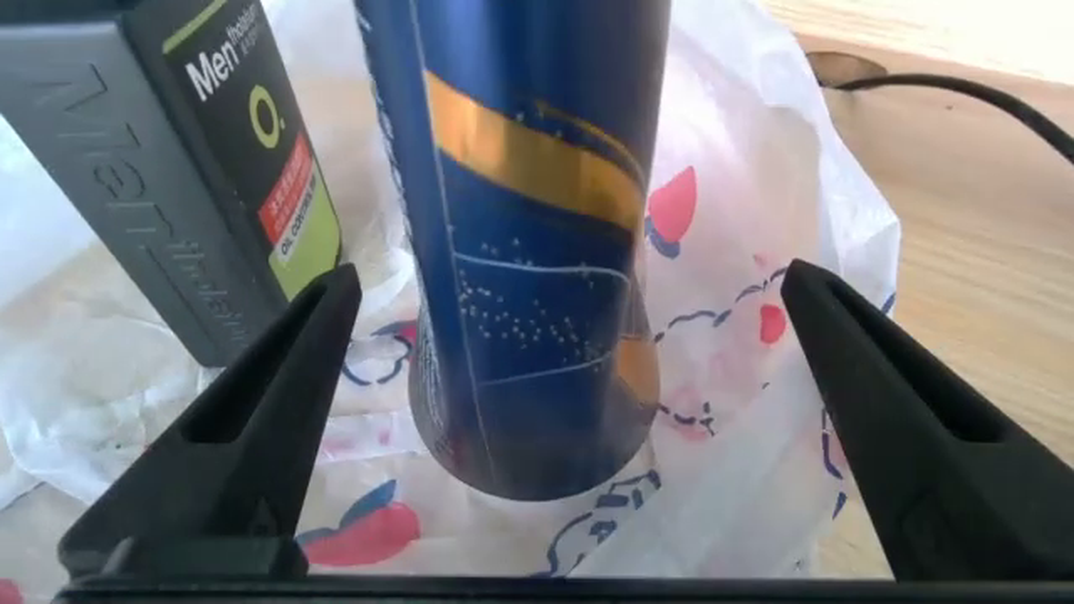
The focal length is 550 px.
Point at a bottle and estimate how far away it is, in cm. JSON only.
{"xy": [185, 185], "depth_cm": 12.0}
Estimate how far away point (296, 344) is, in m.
0.092
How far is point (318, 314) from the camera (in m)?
0.100
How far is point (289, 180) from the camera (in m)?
0.153
